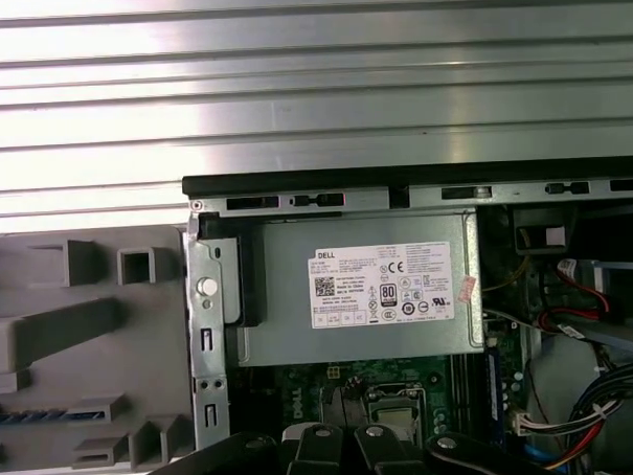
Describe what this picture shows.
A robot gripper reaches in from the bottom over an open desktop computer, showing its metal power supply, green circuit board and cables, next to a grey molded panel and a ridged metal surface.
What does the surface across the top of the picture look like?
Ridged, silvery metal
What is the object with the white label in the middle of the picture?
It is a Dell computer power supply in a metal case.
Find the depth of the spot at (47,392). Use inches. Digits only.
14.3
